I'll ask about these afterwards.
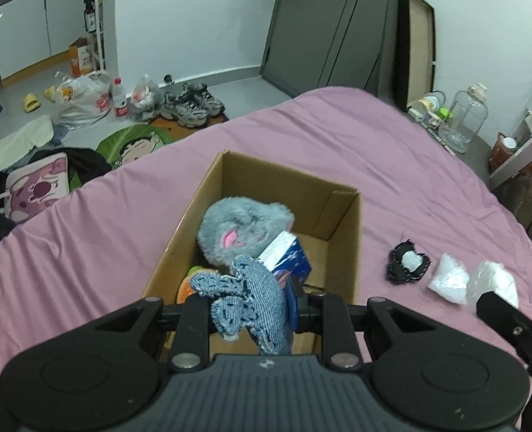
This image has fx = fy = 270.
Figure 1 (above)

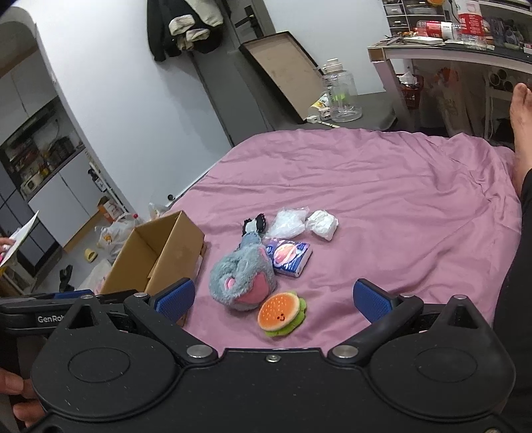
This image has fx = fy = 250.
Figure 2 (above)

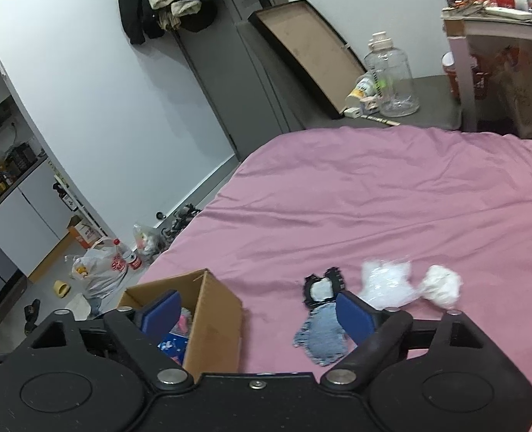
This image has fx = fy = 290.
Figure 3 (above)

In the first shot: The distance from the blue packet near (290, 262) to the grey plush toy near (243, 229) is 2.3in.
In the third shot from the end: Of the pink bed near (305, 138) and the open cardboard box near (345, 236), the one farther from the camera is the pink bed.
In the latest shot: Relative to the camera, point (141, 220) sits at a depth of 56.5in.
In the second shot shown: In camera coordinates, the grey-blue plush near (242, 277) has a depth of 12.1in.
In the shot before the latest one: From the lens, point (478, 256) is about 10.1in away.
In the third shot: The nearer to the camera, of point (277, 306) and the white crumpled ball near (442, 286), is the white crumpled ball near (442, 286).
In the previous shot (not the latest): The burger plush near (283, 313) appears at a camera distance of 11.3in.
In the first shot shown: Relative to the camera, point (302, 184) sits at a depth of 11.1in.
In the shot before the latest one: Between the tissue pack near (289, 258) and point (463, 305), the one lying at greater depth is the tissue pack near (289, 258).
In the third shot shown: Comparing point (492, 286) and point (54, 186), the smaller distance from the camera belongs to point (492, 286).
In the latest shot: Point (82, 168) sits 45.7in from the camera.
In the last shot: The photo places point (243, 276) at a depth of 16.2in.
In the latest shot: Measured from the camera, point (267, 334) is 13.1in away.
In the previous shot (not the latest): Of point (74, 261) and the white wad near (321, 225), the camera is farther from point (74, 261).
